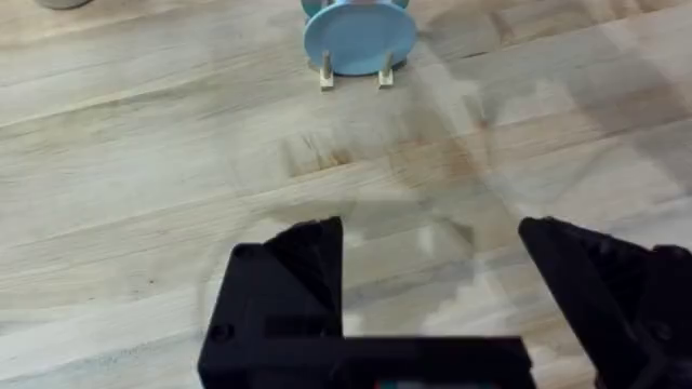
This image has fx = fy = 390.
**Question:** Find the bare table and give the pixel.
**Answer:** (x=142, y=195)

